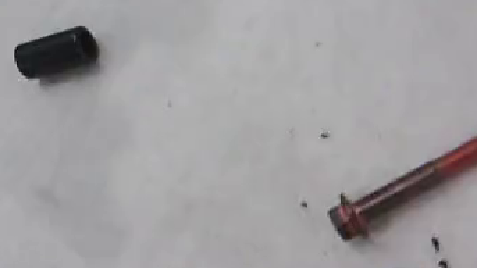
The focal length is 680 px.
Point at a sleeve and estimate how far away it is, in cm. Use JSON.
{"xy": [57, 54], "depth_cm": 31.4}
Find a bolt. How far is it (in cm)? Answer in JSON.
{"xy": [413, 182], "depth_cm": 26.4}
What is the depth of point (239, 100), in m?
0.30
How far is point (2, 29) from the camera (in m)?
0.35
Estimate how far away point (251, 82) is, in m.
0.30
